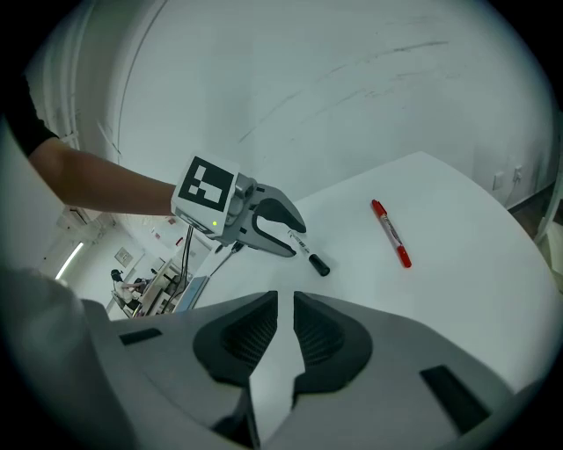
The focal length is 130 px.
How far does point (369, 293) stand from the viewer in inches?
5.16

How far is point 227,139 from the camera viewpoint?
0.550 metres

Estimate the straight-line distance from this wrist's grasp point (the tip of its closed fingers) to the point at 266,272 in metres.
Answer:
0.173

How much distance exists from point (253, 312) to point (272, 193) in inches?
6.94

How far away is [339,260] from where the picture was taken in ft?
0.625

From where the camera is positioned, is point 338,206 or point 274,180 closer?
point 338,206

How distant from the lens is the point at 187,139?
587mm

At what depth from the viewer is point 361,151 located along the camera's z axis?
0.434 metres

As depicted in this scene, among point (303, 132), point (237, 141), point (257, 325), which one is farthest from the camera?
point (237, 141)

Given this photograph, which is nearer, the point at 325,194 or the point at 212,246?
the point at 325,194

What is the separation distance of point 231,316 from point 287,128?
0.596 metres

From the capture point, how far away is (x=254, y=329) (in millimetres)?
77

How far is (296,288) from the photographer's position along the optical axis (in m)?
0.199

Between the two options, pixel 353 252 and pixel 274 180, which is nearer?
pixel 353 252

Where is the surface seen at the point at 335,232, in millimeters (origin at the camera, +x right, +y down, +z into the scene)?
(97, 13, 236)

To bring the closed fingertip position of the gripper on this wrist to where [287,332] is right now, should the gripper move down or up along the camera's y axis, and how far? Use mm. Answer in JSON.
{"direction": "down", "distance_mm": 92}

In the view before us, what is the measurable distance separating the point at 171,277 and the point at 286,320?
4.888 m

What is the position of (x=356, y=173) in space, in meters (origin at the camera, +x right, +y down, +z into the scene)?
(0.306, -0.216, 0.494)

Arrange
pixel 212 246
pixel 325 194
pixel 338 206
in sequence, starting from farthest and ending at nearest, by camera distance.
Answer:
pixel 212 246 → pixel 325 194 → pixel 338 206

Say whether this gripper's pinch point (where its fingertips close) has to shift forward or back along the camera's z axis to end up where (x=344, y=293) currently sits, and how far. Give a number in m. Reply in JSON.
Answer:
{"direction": "forward", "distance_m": 0.043}

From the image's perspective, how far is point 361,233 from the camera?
199 mm

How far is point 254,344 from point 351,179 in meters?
0.396

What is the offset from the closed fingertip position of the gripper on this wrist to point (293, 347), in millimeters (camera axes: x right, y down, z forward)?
(20, 99, 24)

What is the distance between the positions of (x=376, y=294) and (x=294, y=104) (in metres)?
0.602

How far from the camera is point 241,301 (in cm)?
9.1

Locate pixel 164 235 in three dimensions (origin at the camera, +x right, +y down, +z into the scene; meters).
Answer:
(-1.176, 0.098, 1.066)

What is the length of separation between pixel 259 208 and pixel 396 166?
343 millimetres
